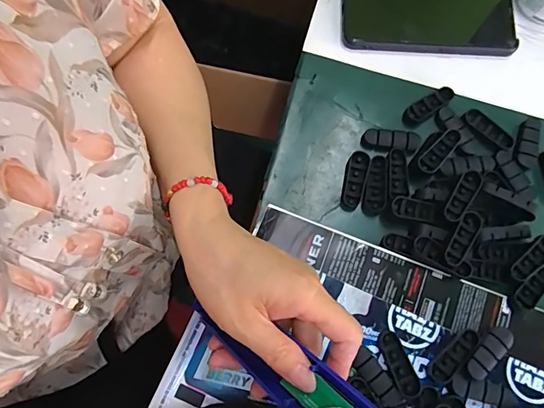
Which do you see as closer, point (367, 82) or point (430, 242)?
point (430, 242)

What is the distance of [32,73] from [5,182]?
2.17 inches

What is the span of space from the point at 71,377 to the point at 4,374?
201mm

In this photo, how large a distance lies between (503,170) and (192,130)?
259 mm

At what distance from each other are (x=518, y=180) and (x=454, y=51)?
130 millimetres

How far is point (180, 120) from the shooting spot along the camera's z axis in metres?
0.318

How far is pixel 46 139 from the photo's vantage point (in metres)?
0.225

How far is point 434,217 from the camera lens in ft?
1.146

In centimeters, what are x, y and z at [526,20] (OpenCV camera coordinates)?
(24.0, -17.3, 41.5)

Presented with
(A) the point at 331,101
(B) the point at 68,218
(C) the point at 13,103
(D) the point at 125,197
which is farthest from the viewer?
(A) the point at 331,101

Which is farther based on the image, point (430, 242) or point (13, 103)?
point (430, 242)

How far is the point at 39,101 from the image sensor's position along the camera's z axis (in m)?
0.216

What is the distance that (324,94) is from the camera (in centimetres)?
39.4

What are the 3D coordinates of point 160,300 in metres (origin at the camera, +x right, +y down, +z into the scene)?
(-0.108, 0.094, 0.419)

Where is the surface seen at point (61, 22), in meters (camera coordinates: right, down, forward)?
(-0.112, -0.097, 0.231)

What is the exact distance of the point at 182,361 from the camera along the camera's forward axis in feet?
1.046

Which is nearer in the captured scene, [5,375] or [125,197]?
[5,375]

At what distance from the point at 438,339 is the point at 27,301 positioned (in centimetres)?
28.5

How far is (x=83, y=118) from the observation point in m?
0.236

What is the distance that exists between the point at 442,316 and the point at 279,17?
1004 millimetres

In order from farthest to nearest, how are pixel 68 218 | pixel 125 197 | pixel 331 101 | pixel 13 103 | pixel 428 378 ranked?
pixel 331 101 → pixel 428 378 → pixel 125 197 → pixel 68 218 → pixel 13 103

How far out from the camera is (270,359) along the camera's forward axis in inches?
10.20

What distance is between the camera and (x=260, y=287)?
0.835 feet
